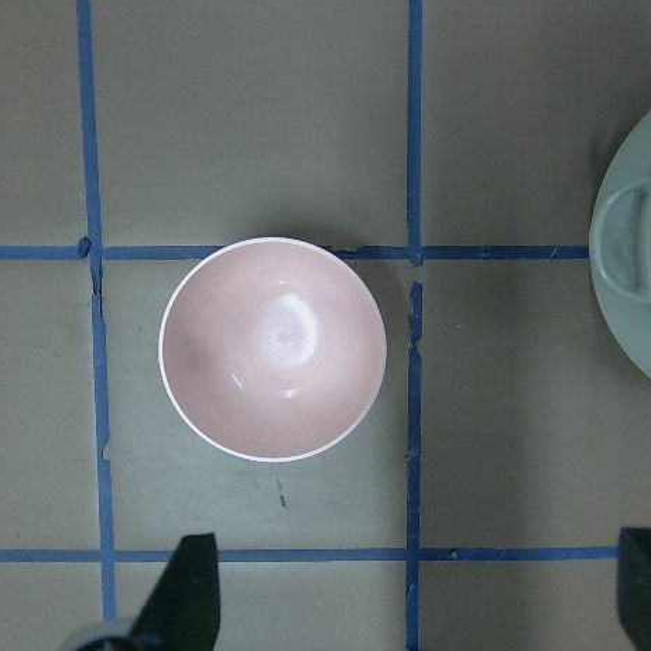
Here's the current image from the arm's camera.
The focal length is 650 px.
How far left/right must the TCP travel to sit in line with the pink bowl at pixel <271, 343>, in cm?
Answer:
left: 8.0
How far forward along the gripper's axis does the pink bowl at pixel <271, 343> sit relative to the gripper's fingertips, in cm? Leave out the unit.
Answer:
32.9
